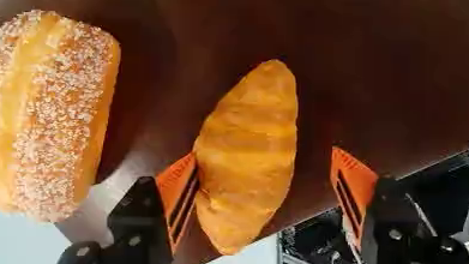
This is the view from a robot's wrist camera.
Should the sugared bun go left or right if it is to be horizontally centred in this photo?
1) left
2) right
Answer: 2
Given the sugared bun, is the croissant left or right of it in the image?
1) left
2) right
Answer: 2
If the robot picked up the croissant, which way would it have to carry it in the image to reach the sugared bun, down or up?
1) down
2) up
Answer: 2
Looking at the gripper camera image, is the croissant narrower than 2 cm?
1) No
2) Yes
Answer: 1
